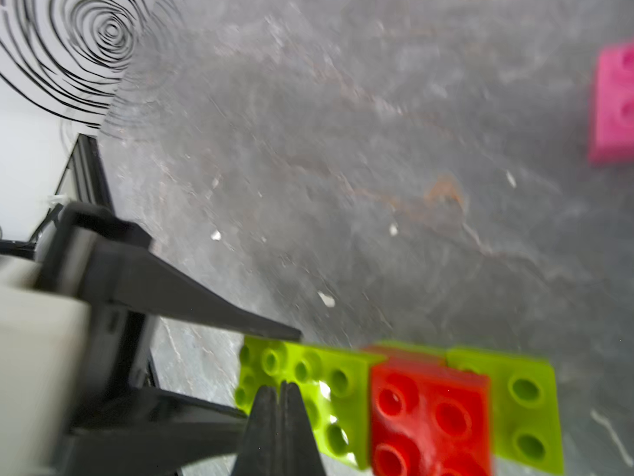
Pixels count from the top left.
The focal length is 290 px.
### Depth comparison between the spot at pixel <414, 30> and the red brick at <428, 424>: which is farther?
spot at pixel <414, 30>

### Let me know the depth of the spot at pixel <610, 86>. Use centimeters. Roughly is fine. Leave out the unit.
11

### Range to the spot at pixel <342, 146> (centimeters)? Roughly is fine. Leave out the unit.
19

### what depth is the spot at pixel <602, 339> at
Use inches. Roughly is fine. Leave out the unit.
5

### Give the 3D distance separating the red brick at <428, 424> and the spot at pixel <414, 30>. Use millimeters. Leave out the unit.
181

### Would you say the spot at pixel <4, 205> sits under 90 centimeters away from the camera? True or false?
true

